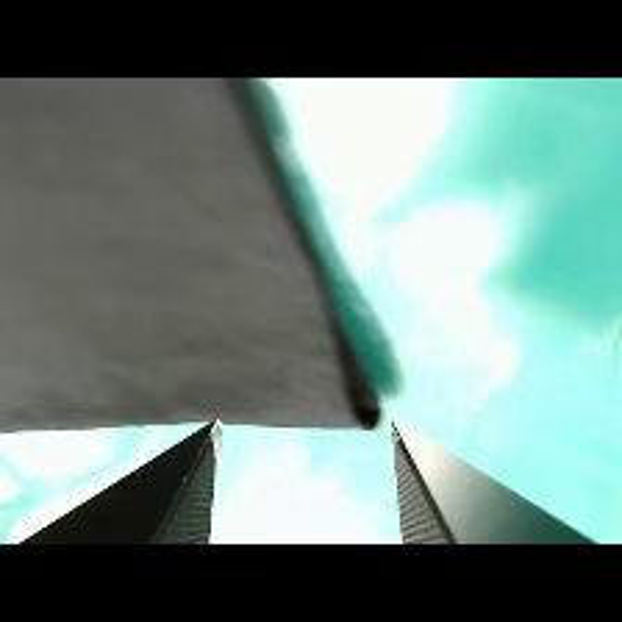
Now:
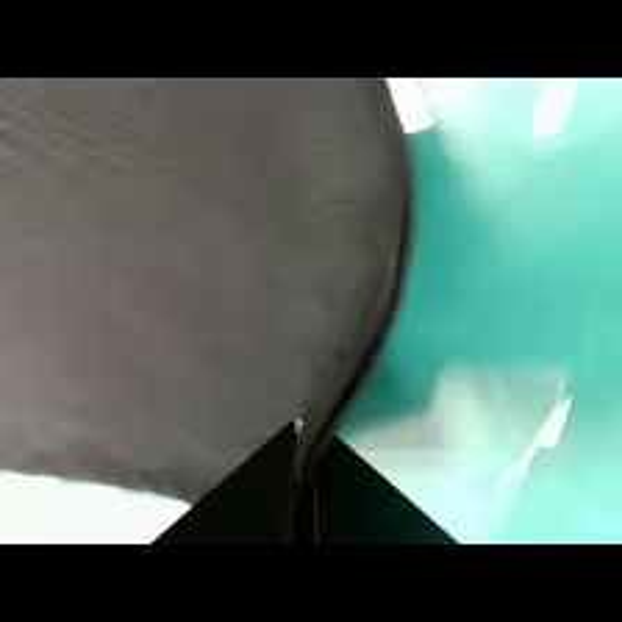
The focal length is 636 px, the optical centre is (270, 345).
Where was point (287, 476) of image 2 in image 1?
on the gripper
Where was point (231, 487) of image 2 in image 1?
on the gripper
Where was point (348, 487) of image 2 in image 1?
on the gripper
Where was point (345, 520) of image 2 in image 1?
on the gripper
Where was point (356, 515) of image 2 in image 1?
on the gripper
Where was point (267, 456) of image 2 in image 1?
on the gripper
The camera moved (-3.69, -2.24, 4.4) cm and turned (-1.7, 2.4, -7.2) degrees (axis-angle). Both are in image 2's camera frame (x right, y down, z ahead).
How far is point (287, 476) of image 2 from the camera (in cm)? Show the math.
Same point in image 1: it moves with the camera, so can't triangulate
Depth by eye ~ 13.2 cm
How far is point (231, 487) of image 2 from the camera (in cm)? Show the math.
Same point in image 1: it moves with the camera, so can't triangulate
Depth by eye ~ 12.5 cm
